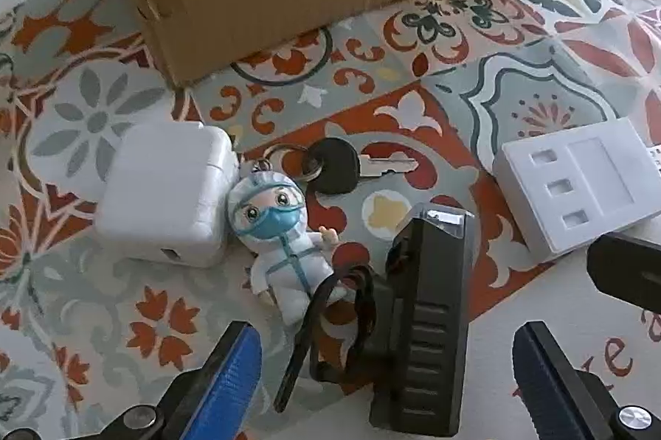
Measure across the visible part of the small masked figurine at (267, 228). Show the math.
Physical span ≈ 4.2 cm
Endpoints: (234, 187), (316, 289)
Span in pixels = √((316 - 234)² + (289 - 187)²) = 131 px
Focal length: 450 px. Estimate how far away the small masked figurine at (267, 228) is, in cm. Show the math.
Distance = focal length · physical span / span in pixels = 450 · 4.2 / 131 = 14.4 cm
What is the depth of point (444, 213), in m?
0.143
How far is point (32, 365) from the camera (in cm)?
12.6
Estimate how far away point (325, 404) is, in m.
0.140
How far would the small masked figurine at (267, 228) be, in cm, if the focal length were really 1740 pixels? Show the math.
Distance = focal length · physical span / span in pixels = 1740 · 4.2 / 131 = 55.8 cm
